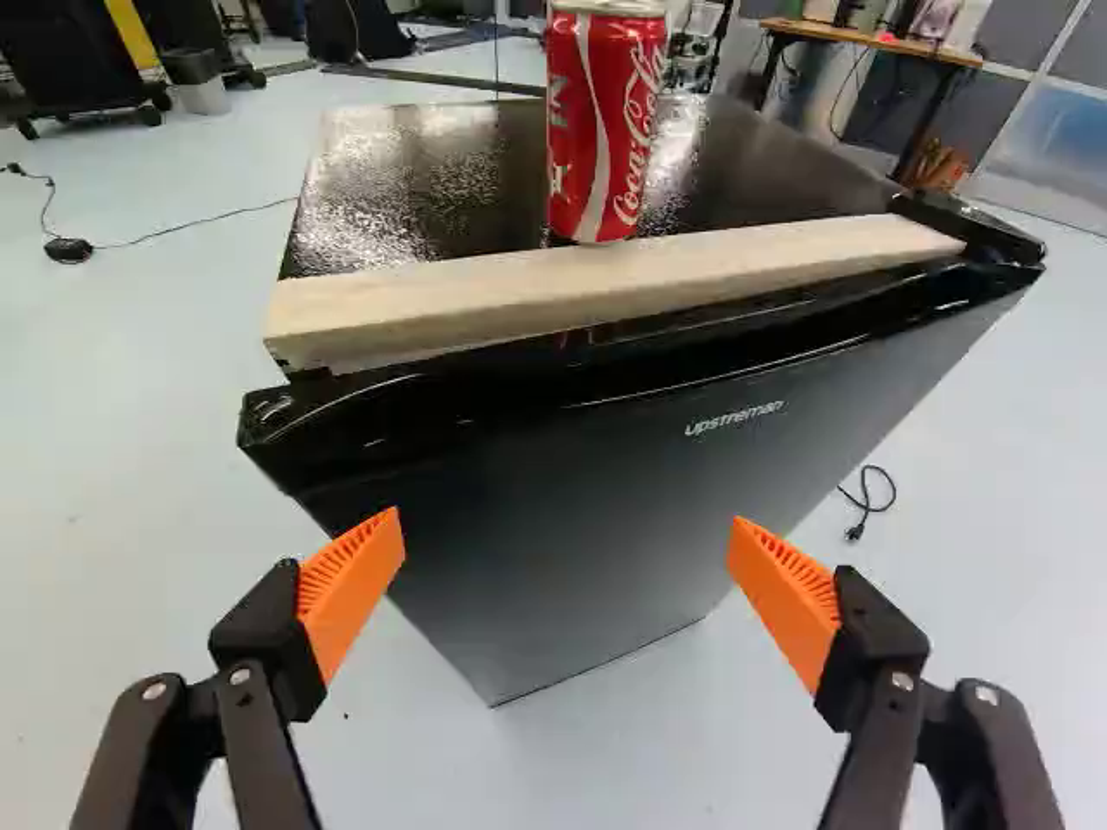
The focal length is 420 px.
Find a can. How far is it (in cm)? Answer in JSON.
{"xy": [607, 120], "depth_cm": 20.1}
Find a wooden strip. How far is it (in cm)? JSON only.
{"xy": [607, 286], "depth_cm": 22.6}
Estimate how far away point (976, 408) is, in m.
1.373
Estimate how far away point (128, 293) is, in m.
1.461
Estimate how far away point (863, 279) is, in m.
0.264
